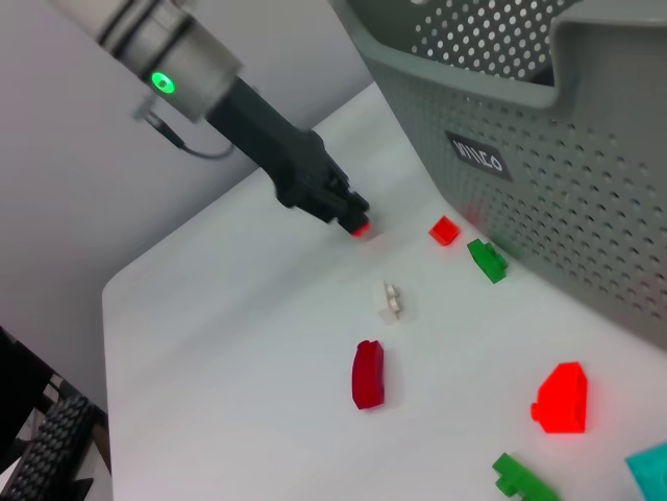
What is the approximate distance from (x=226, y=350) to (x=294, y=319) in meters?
0.067

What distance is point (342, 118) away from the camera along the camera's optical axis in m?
0.746

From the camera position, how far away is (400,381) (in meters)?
0.392

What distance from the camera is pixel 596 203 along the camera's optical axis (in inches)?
10.29

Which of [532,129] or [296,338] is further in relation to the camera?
[296,338]

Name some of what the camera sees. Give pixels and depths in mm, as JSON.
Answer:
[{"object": "small red block", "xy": [362, 230], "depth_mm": 519}]

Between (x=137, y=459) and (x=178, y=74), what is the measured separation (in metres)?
0.285

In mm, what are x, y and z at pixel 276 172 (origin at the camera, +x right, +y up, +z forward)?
(-46, 59, 461)

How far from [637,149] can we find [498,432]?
0.172 meters

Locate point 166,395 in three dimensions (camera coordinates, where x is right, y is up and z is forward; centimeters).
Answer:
(-14.3, -11.7, 52.3)

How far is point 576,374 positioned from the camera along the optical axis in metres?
0.311

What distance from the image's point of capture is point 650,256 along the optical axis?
0.837ft

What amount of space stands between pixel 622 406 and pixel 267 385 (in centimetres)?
24.5

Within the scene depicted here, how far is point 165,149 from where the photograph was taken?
0.764 metres

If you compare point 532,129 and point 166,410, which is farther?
point 166,410

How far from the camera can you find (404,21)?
1.533ft

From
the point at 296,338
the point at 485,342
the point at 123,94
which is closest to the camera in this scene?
the point at 485,342

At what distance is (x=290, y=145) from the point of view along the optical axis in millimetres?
455
